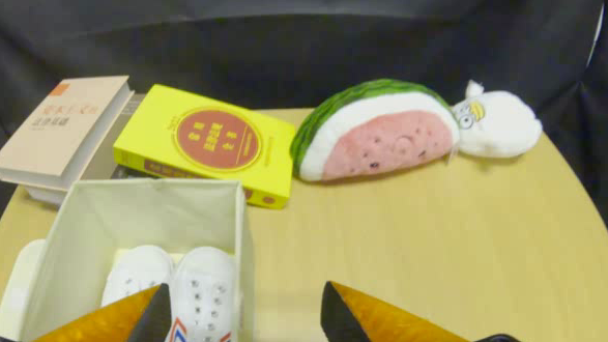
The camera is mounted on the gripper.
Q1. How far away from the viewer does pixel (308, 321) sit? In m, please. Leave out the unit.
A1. 0.372

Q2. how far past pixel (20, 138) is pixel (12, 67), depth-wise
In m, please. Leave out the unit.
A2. 0.109

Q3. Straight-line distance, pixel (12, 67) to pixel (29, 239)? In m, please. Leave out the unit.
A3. 0.476

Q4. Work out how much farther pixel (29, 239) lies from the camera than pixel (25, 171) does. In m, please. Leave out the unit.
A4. 0.058

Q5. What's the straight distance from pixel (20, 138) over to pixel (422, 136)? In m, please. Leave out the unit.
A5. 0.672

